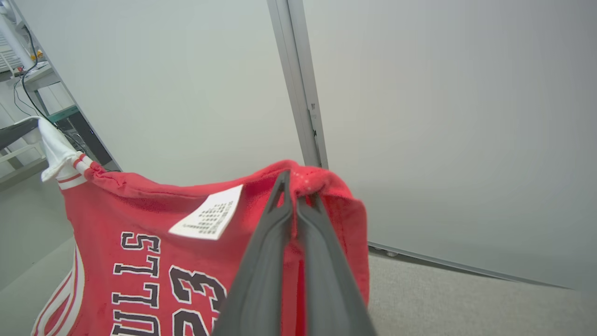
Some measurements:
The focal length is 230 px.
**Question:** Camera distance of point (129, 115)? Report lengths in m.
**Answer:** 0.82 m

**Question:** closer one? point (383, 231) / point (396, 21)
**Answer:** point (396, 21)

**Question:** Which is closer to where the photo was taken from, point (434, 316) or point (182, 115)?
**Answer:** point (434, 316)

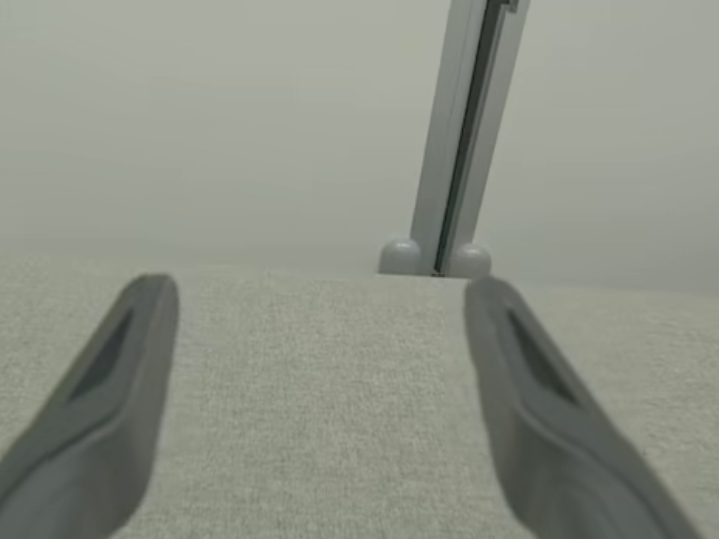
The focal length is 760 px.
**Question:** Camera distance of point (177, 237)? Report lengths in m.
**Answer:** 0.76 m

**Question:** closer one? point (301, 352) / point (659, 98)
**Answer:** point (301, 352)

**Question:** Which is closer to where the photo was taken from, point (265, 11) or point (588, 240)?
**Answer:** point (265, 11)

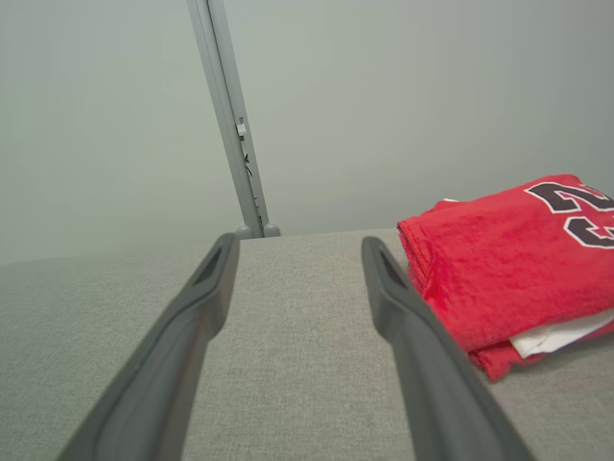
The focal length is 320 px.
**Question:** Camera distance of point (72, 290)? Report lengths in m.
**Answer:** 0.41 m

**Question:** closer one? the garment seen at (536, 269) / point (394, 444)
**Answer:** point (394, 444)

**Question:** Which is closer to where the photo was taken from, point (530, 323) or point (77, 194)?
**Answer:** point (530, 323)

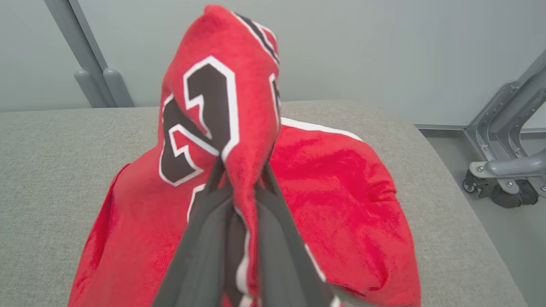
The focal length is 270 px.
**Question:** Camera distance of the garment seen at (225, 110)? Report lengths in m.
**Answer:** 0.08 m

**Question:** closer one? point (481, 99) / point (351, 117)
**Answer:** point (351, 117)

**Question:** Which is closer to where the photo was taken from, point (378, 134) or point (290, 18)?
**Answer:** point (378, 134)

